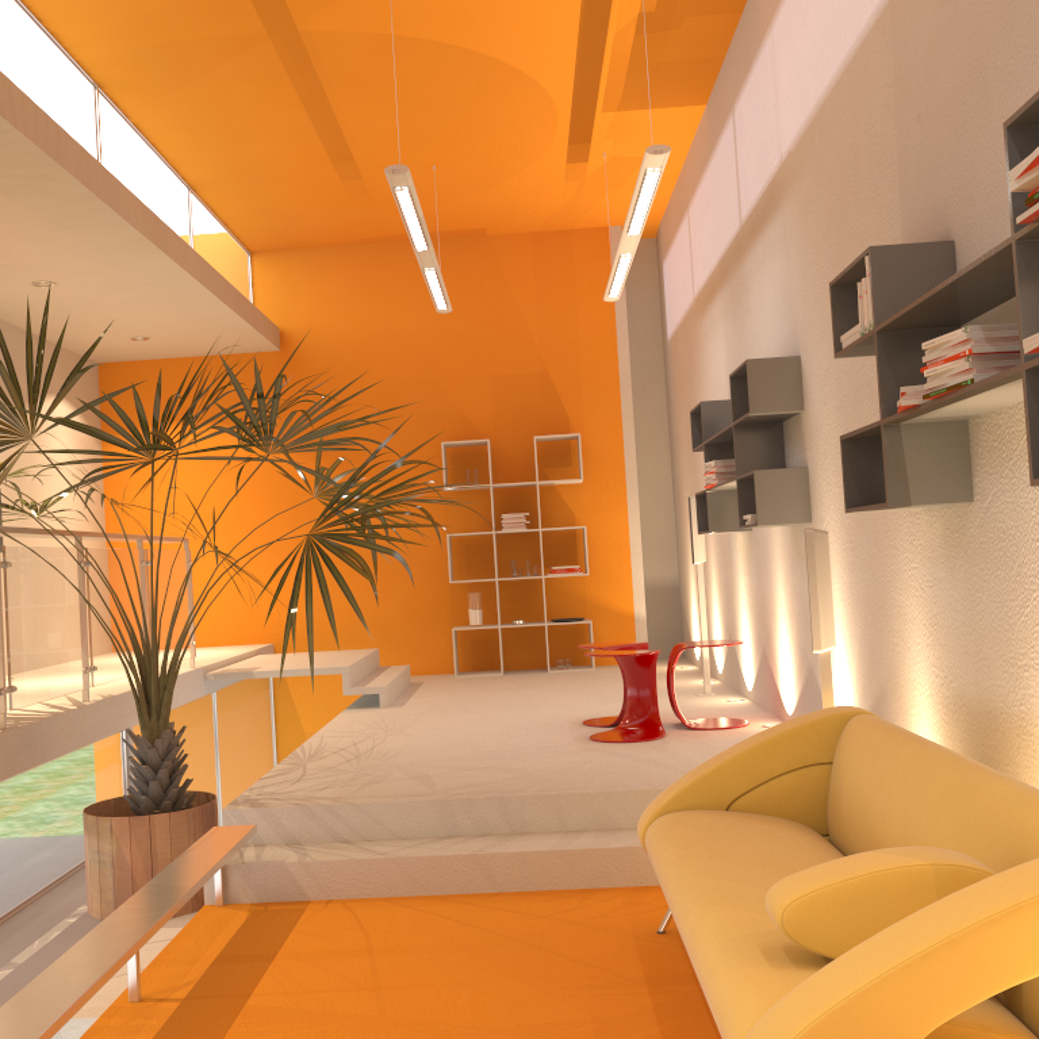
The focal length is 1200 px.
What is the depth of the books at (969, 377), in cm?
301.9
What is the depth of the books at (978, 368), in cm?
301.1
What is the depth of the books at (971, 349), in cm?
301.1
